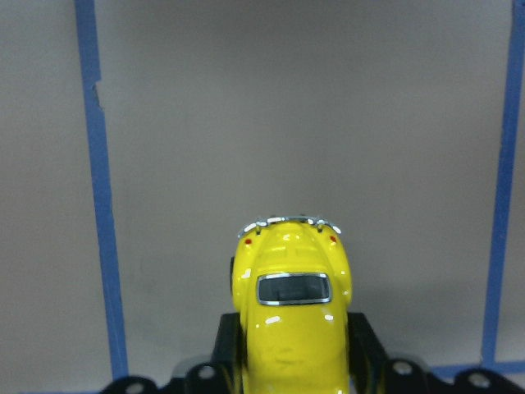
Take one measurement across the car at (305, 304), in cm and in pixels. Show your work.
Physical size: about 4.5 cm
Edge pixels: (234, 304), (349, 304)
Size in the image = 349 - 234 = 115 px
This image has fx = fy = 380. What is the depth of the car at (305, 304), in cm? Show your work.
Distance from the camera = focal length * physical size / size in the image = 380 * 4.5 / 115 = 14.9 cm
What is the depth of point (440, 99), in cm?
21.7
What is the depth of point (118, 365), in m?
0.231
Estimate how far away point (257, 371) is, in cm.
13.0
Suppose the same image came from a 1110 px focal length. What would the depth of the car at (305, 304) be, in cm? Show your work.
Distance from the camera = focal length * physical size / size in the image = 1110 * 4.5 / 115 = 43.4 cm
